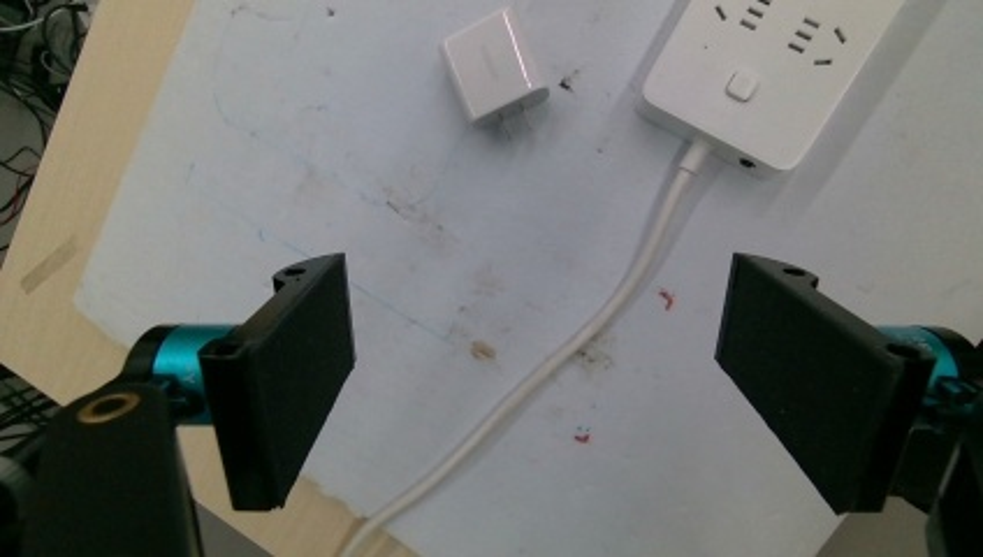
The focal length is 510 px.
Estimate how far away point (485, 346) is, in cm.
31.1
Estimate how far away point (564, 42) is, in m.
0.287
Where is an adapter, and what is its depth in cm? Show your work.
Location: (494, 68)
Edge pixels: (455, 85), (524, 53)
Apparent size = √((524 - 455)² + (85 - 53)²) = 76 px
Real size ≈ 4.0 cm
Distance from the camera = focal length × real size / apparent size = 510 × 4.0 / 76 = 26.8 cm
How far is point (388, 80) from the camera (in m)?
0.308
